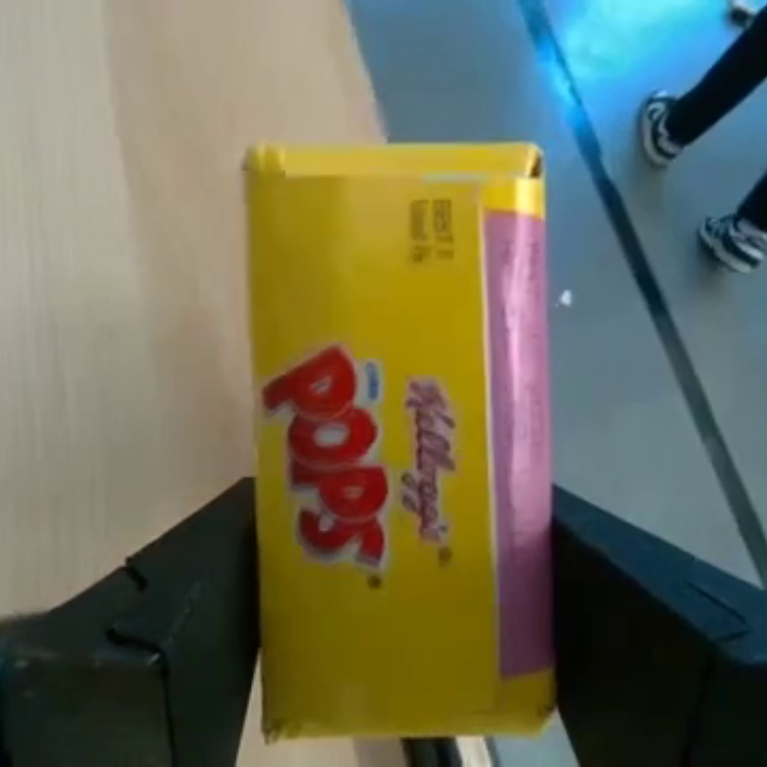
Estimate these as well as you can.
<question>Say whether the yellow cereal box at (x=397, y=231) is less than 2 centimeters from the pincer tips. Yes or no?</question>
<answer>No.</answer>
